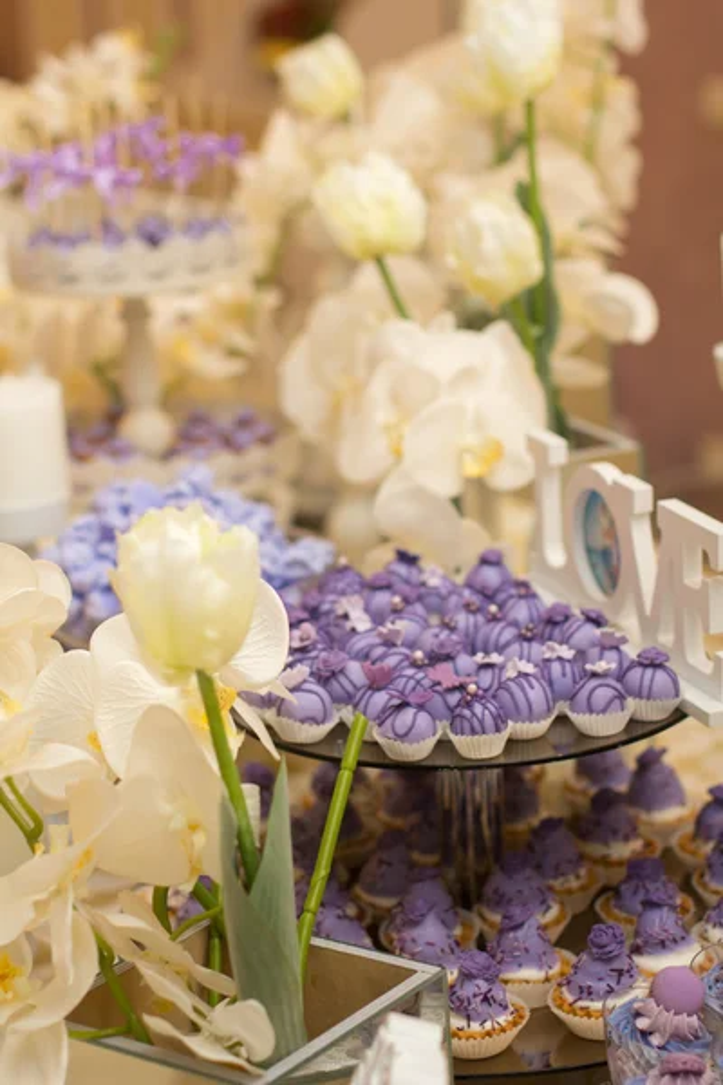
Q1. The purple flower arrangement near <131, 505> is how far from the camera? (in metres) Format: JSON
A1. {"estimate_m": 1.84}

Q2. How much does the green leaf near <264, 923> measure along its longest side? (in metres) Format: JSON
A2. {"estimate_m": 0.14}

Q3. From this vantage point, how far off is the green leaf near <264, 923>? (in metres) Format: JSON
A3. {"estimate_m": 1.26}

